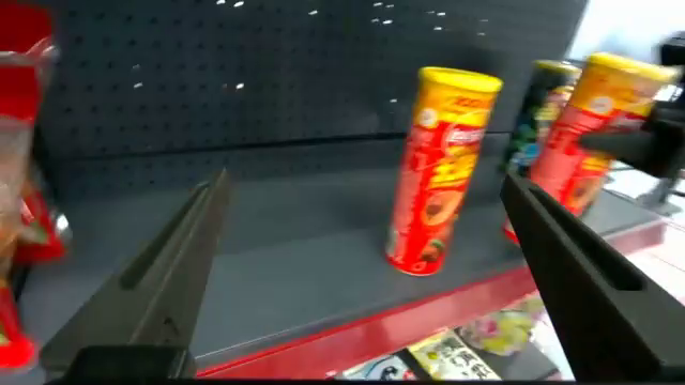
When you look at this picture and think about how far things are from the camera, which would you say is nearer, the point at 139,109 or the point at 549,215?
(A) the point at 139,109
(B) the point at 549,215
(B)
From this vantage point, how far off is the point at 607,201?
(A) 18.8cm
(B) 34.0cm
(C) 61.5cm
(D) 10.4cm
(C)
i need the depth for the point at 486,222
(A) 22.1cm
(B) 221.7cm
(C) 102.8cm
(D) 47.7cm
(D)
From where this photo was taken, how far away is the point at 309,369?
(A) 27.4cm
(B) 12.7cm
(A)
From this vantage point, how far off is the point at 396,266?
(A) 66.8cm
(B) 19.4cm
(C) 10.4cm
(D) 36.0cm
(D)
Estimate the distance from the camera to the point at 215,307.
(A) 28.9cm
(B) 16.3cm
(A)
